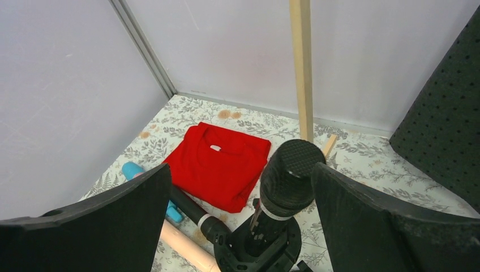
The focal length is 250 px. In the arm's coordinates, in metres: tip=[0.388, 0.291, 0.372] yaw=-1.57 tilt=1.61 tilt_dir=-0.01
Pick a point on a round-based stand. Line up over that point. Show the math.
Round-based stand: at (257, 246)
Where the gripper would land: (278, 254)
Error right in the image ≈ -0.021 m
Error up in the image ≈ 0.006 m
Image right, in the arm's axes = (cos(yaw), sin(yaw)) = (cos(-1.57), sin(-1.57)) = (0.001, -1.000)
Image up, in the arm's axes = (-sin(yaw), cos(yaw)) = (1.000, 0.001)
Move = error right * image right + error up * image up = -0.021 * (0.001, -1.000) + 0.006 * (1.000, 0.001) = (0.006, 0.021) m
New position = tip + move = (0.388, 0.291) + (0.006, 0.021) = (0.394, 0.312) m
Distance to move = sqrt(0.006^2 + 0.021^2) = 0.022 m
Lined up before the move (within 0.02 m)? 0.022 >= 0.02, so no
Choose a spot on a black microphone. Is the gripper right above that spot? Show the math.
Black microphone: at (290, 175)
Where the gripper would land: (278, 254)
Error right in the image ≈ 0.028 m
Error up in the image ≈ 0.005 m
Image right, in the arm's axes = (cos(yaw), sin(yaw)) = (cos(-1.57), sin(-1.57)) = (0.001, -1.000)
Image up, in the arm's axes = (-sin(yaw), cos(yaw)) = (1.000, 0.001)
Move = error right * image right + error up * image up = 0.028 * (0.001, -1.000) + 0.005 * (1.000, 0.001) = (0.005, -0.028) m
New position = tip + move = (0.388, 0.291) + (0.005, -0.028) = (0.393, 0.263) m
Distance to move = sqrt(0.005^2 + (-0.028)^2) = 0.028 m
Lined up (within 0.02 m)? 0.028 >= 0.02, so no
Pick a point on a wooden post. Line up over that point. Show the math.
Wooden post: at (301, 68)
Where the gripper would land: (278, 254)
Error right in the image ≈ 0.059 m
Error up in the image ≈ 0.168 m
Image right, in the arm's axes = (cos(yaw), sin(yaw)) = (cos(-1.57), sin(-1.57)) = (0.001, -1.000)
Image up, in the arm's axes = (-sin(yaw), cos(yaw)) = (1.000, 0.001)
Move = error right * image right + error up * image up = 0.059 * (0.001, -1.000) + 0.168 * (1.000, 0.001) = (0.168, -0.059) m
New position = tip + move = (0.388, 0.291) + (0.168, -0.059) = (0.556, 0.232) m
Distance to move = sqrt(0.168^2 + (-0.059)^2) = 0.178 m
Lined up before the move (within 0.02 m)? 0.178 >= 0.02, so no
